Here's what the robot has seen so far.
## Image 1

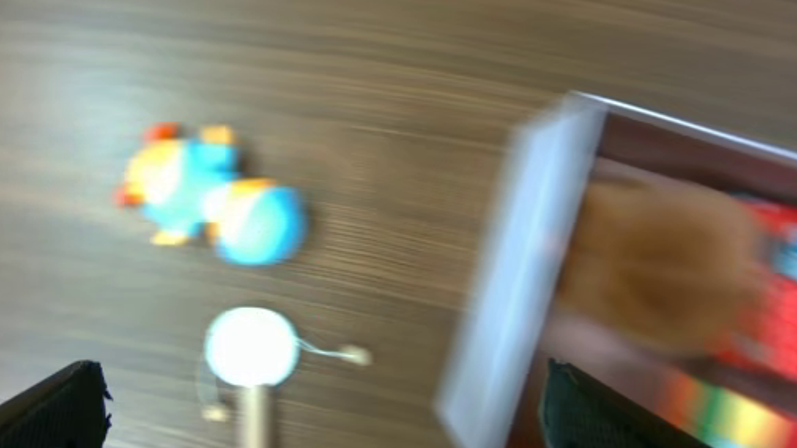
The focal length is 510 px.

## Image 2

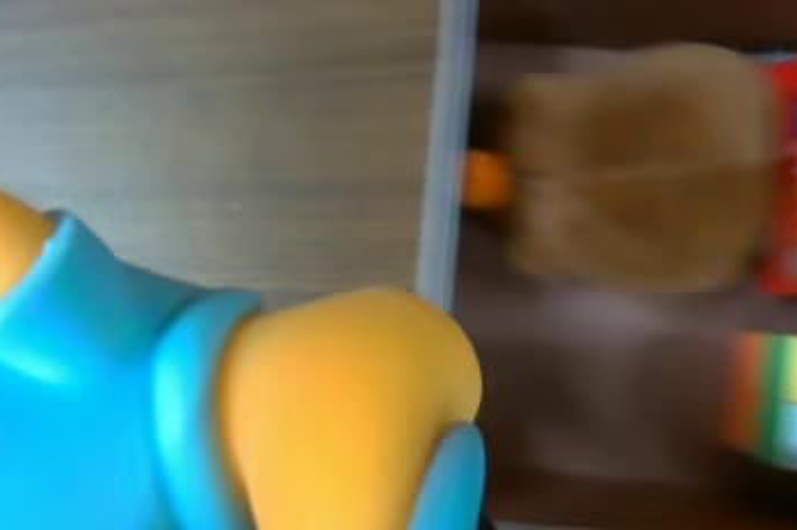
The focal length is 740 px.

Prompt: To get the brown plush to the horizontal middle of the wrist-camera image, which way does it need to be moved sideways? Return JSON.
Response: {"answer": "left"}

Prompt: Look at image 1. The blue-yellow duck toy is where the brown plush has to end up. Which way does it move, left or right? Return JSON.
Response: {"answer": "left"}

